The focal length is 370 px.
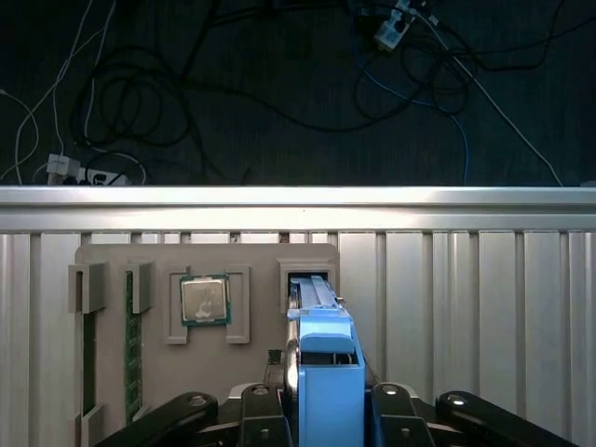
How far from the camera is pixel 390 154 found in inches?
45.19

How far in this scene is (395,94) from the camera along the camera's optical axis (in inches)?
45.30

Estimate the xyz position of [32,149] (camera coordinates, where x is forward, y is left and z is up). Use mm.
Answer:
(1103, 804, 238)

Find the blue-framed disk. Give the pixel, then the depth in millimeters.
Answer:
(328, 384), 113 millimeters

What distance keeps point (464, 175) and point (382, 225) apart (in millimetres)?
986

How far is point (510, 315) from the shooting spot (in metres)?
0.307

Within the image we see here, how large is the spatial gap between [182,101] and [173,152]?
15.9 centimetres

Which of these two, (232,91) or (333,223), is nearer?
(333,223)

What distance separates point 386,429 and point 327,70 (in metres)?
1.180

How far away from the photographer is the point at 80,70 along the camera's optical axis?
3.657 feet

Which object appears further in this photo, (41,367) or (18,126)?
(18,126)

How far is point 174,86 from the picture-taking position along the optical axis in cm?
111.8

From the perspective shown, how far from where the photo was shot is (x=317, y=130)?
3.720ft

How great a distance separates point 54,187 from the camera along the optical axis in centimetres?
29.4

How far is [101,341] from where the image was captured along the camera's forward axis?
0.284 m

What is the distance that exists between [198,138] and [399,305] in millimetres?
960

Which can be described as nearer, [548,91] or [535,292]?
[535,292]

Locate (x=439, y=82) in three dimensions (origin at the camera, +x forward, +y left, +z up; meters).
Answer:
(1.158, -0.447, 0.461)
